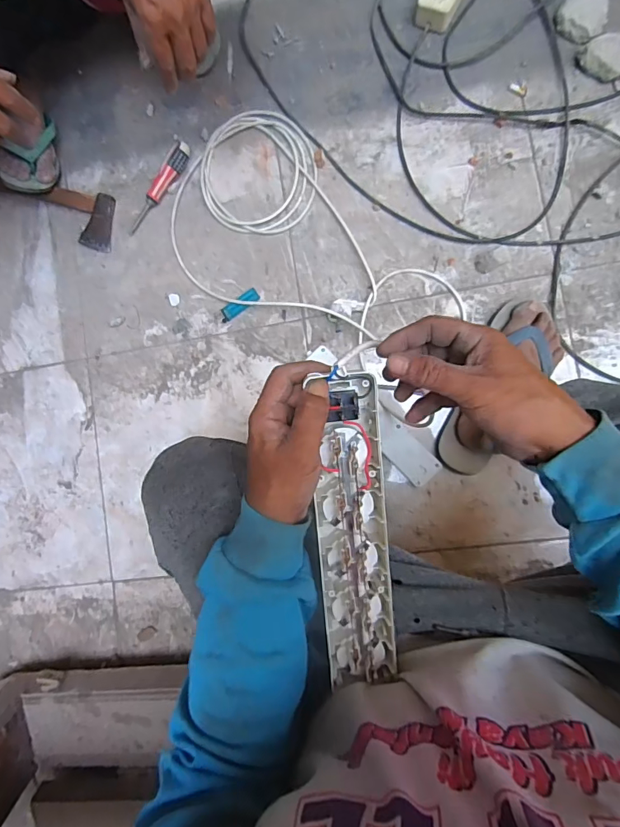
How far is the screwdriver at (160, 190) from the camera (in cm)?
77.7
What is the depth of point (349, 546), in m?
0.345
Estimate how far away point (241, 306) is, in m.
0.744
